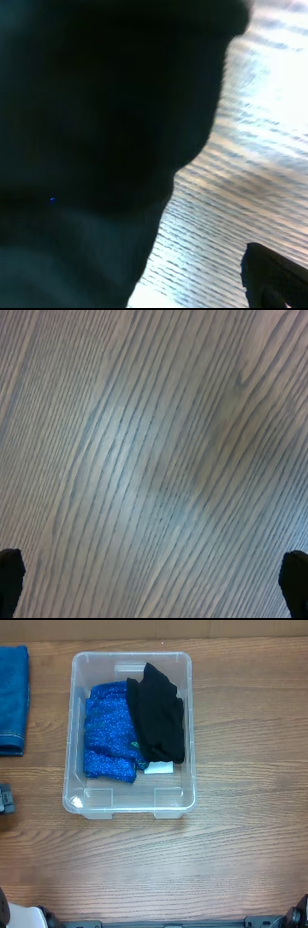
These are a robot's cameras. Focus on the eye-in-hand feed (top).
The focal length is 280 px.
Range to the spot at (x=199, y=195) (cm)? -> Roughly 13.4 centimeters.
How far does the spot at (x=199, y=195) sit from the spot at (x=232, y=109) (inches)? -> Roughly 1.6 inches.
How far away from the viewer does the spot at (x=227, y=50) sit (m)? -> Roughly 0.118 meters.
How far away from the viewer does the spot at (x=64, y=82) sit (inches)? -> Roughly 3.9 inches.
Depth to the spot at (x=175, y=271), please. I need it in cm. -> Roughly 14.5 centimeters.
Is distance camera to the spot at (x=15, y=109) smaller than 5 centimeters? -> Nope.
